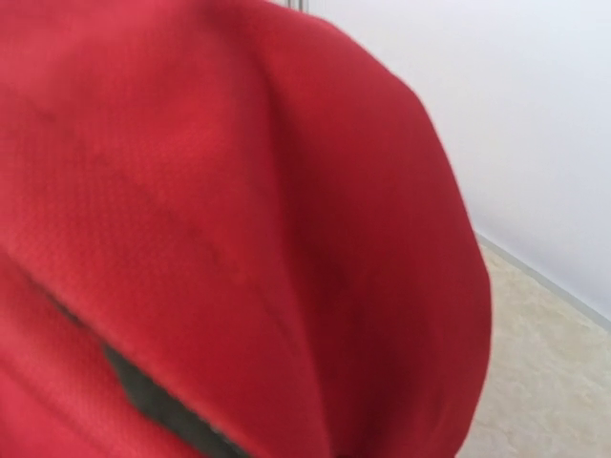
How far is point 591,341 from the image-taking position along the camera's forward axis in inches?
19.78

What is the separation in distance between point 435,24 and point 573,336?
43.1cm

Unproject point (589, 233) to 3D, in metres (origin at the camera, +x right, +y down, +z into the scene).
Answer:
(0.345, 0.005, 0.531)

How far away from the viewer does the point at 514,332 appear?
518 mm

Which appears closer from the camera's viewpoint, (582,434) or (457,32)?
(582,434)

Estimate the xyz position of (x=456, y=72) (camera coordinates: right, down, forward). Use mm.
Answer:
(207, -207, 613)

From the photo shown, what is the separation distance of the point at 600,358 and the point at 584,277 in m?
0.11

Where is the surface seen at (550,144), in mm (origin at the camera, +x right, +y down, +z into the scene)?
(297, -101, 537)

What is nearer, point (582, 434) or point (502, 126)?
point (582, 434)

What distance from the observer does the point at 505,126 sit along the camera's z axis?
0.58 m

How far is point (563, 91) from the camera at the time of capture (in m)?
0.50

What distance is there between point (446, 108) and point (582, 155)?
205mm

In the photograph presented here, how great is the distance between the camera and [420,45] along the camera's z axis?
0.65 meters

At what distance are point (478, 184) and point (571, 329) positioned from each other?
23.4 centimetres

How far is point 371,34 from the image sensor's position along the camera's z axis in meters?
0.71

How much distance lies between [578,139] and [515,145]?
0.09m

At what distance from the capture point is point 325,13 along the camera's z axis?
0.78 metres

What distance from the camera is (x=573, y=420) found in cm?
42.5

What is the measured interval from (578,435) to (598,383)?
0.08 metres

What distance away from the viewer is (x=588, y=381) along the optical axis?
0.46m
